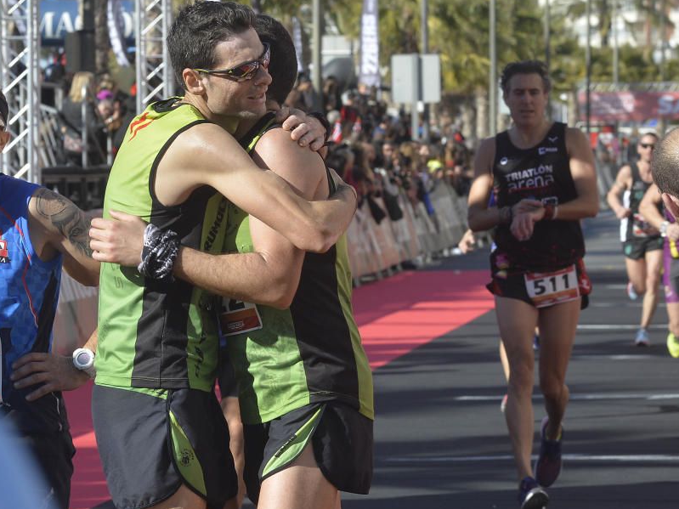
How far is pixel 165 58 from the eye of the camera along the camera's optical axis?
53.2ft

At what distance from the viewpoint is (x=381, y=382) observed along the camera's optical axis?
11566mm

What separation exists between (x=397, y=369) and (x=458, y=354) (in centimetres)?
114

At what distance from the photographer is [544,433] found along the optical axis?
292 inches

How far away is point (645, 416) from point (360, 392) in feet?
20.2

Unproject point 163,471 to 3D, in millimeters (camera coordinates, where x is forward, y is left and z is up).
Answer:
(3677, 432, -532)

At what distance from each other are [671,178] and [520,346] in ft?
10.8

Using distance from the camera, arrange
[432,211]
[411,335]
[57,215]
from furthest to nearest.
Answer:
[432,211], [411,335], [57,215]

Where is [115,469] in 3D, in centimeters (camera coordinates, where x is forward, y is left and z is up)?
(378, 57, -54)

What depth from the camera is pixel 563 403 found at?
7338 mm

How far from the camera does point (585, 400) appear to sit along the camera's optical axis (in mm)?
10465

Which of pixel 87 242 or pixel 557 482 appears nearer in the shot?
pixel 87 242

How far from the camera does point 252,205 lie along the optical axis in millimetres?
3653

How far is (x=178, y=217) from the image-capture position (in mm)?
3771

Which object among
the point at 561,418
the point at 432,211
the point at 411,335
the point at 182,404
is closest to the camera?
the point at 182,404

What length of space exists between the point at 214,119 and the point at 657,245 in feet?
34.4

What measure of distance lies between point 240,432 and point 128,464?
6.00 feet

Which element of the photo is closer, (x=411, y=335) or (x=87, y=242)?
(x=87, y=242)

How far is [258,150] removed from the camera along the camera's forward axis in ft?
12.5

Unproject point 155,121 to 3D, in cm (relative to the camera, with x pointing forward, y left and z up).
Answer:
(385, 47, 34)

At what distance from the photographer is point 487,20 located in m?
50.6

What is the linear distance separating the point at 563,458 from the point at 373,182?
12.1 m
